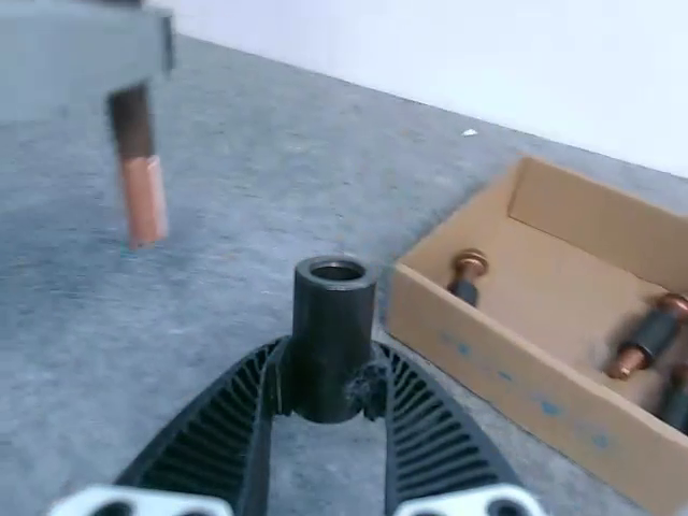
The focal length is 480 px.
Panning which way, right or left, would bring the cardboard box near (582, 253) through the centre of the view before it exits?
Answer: right
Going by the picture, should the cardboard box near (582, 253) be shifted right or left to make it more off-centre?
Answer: right
